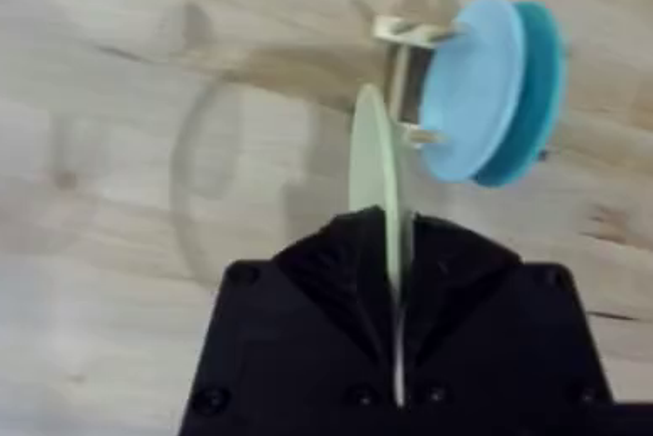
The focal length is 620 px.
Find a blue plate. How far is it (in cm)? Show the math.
Location: (527, 137)
Opposite edges: (508, 182), (548, 10)
Span in pixels = sqrt((548 - 508)**2 + (182 - 10)**2) = 177 px
Real span ~ 9.9 cm
Distance = focal length * real span / span in pixels = 620 * 9.9 / 177 = 34.7 cm
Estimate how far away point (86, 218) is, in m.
0.39
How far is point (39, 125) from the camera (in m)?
0.38
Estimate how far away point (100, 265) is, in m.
0.40
